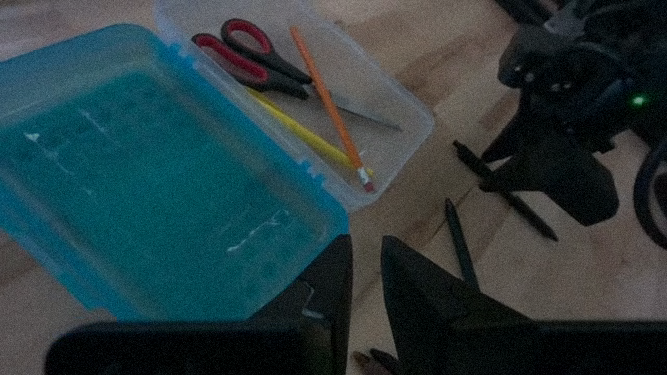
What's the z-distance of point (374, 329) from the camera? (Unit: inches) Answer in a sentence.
The distance between the lens and point (374, 329) is 10.3 inches.
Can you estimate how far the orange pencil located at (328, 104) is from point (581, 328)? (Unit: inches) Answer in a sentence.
Taking depth into account, point (581, 328) and the orange pencil located at (328, 104) are 11.5 inches apart.
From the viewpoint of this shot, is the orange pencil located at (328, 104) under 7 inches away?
Nope.
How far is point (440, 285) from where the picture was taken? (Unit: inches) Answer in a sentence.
Seen from the camera, point (440, 285) lies at a depth of 2.8 inches.
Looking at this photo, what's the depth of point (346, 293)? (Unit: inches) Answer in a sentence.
Point (346, 293) has a depth from the camera of 3.0 inches.
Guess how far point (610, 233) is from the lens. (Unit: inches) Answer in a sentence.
Point (610, 233) has a depth from the camera of 16.2 inches.
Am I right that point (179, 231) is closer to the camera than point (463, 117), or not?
Yep.
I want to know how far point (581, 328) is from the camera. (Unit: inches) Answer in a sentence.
Point (581, 328) has a depth from the camera of 1.4 inches.
